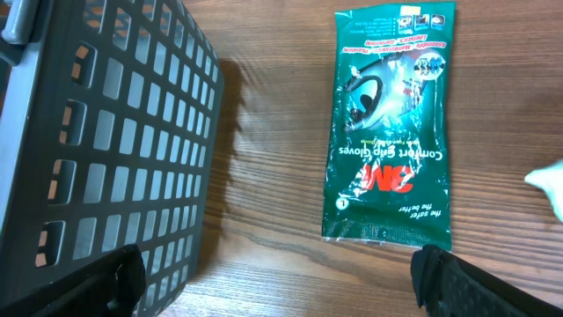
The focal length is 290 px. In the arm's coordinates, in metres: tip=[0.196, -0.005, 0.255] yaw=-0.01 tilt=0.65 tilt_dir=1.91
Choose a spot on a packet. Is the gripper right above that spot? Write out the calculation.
Packet: pixel (388, 172)
Going straight down, the gripper lands at: (334, 218)
Error right in the picture: about 0.063 m
Error up in the picture: about 0.055 m
Picture right, in the arm's axes = (cos(yaw), sin(yaw)) = (cos(-0.01), sin(-0.01)) = (1.000, -0.010)
Picture up, in the arm's axes = (-sin(yaw), cos(yaw)) = (0.010, 1.000)
Move = error right * picture right + error up * picture up = 0.063 * (1.000, -0.010) + 0.055 * (0.010, 1.000) = (0.064, 0.054) m
Goal = tip + move = (0.196, -0.005) + (0.064, 0.054) = (0.260, 0.049) m
Length of the move = sqrt(0.064^2 + 0.054^2) = 0.084 m
Lined up (within 0.02 m)? 0.084 >= 0.02, so no
